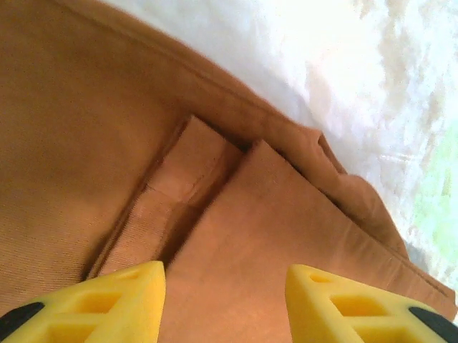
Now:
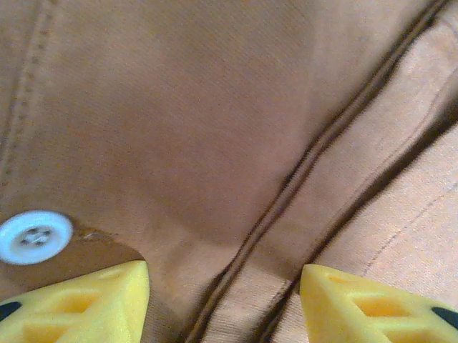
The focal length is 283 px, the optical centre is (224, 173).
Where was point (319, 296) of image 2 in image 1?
on the gripper
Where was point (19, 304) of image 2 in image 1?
on the gripper
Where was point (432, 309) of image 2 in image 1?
on the gripper
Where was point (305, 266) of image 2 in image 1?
on the gripper
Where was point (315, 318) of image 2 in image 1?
on the gripper
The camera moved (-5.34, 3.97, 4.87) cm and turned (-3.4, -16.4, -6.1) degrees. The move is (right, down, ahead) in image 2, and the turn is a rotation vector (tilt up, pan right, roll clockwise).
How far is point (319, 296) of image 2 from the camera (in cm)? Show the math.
Same point in image 1: it moves with the camera, so can't triangulate
Depth ≈ 7.8 cm
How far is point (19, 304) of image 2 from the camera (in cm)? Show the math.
Same point in image 1: it moves with the camera, so can't triangulate
Depth ≈ 6.4 cm
